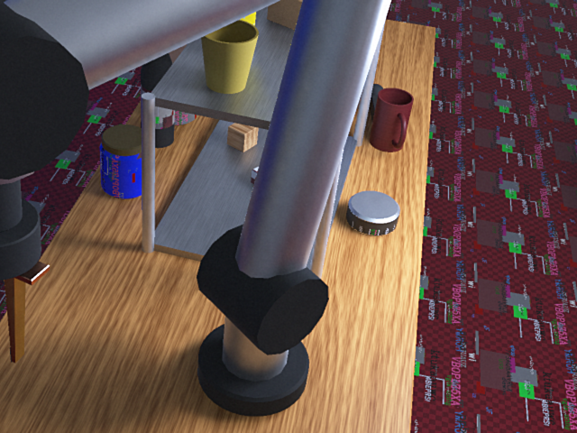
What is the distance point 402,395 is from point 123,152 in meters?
0.566

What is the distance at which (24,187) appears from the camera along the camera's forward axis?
284.6 cm

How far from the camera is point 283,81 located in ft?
2.792

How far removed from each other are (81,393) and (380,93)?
78.7 centimetres

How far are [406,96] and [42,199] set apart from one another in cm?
165.1

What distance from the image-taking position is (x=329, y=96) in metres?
0.827

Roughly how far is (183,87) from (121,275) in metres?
0.292

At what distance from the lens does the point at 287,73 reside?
84.4 centimetres

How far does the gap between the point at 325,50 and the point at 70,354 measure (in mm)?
545

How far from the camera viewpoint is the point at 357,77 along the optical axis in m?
0.828

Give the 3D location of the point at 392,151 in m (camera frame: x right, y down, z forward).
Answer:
(0.194, -0.122, 1.551)

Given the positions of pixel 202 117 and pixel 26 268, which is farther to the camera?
pixel 202 117

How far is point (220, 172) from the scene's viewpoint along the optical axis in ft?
4.659

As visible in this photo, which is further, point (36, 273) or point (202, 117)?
point (202, 117)

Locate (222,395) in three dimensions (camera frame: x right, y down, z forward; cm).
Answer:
(-8.2, 22.0, 102.2)

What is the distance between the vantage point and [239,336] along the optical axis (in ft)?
3.269

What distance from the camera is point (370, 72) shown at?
4.798 feet

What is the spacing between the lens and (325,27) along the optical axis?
79.5 centimetres

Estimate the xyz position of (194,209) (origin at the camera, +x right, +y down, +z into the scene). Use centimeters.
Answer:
(-15.1, -1.1, 133.1)

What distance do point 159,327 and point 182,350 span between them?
2.12 inches
